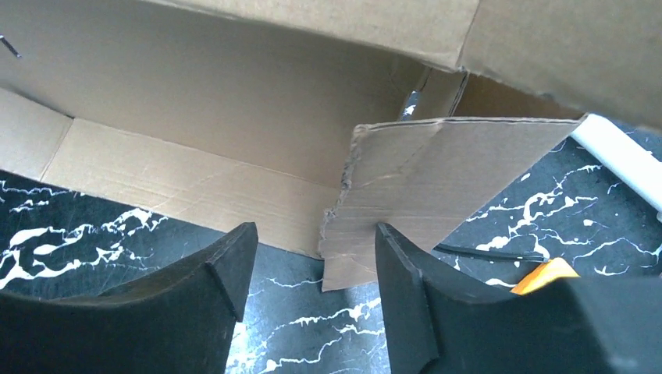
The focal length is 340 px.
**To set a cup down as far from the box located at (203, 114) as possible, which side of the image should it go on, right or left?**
right

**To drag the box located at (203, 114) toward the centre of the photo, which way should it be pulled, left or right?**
right

